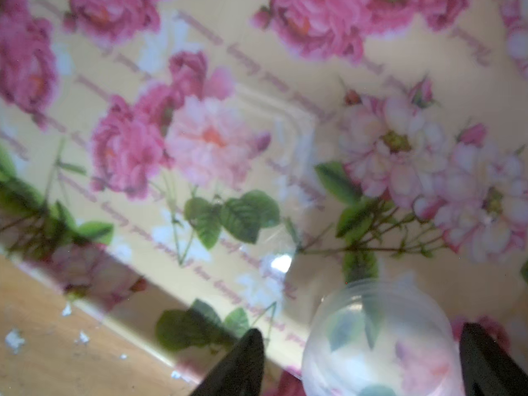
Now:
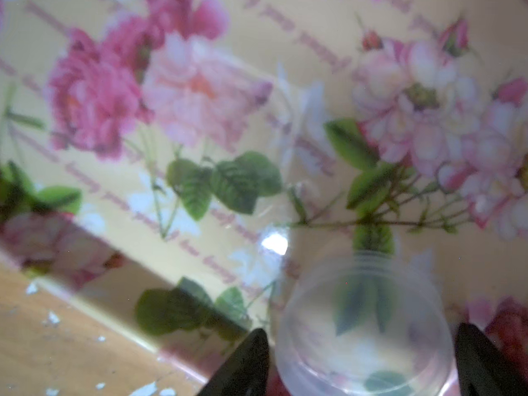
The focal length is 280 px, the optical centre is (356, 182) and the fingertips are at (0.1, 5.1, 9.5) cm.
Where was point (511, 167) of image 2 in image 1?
[477, 199]
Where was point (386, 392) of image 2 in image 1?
out of view
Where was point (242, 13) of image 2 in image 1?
[247, 79]
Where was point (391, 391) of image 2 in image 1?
out of view
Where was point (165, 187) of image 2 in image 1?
[182, 221]
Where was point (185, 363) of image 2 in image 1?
[196, 376]
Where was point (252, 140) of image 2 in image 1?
[255, 181]
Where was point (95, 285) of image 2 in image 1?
[123, 306]
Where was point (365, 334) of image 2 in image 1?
[356, 351]
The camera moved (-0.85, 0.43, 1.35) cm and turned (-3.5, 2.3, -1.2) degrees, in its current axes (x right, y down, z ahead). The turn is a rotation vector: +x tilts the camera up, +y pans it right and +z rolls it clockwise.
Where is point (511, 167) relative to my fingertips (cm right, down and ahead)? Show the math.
In image 1: (477, 199)
Lens distortion: small
Corrected for the turn = (477, 199) rotated by (3.5, -2.3, 1.2) degrees = (463, 184)
Disparity in x = 463 - 511 = -48 px
Pixels from centre = 463 - 356 = 107 px
Depth = (focal length * move right - pixels from centre * move ahead) / disparity = (280 * (-0.85) - 107 * 1.35) / (-48) = (-238 - 144.45) / (-48) = -382.45 / (-48) = 8.0 cm
Right of the camera = (x - centre x) * depth / focal length = (511 - 356) * 8.0 / 280 = 4.4 cm
Down from the camera = (y - centre y) * depth / focal length = (167 - 182) * 8.0 / 280 = -0.4 cm
Offset = (right, down, depth) - fingertips = (4.4, -0.4, 8.0) - (0.1, 5.1, 9.5) = (4.3, -5.5, -1.5) cm
Between the fingers? no
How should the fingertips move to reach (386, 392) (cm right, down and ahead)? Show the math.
In image 1: out of view, so can't triangulate
Depth by eye ~ 9.2 cm
Right of the camera ~ 1.0 cm
Down from the camera ~ 6.4 cm
Offset = (right, down, depth) - fingertips = (1.0, 6.4, 9.2) - (0.1, 5.1, 9.5) = (0.9, 1.3, -0.3) cm
Between the fingers? maybe
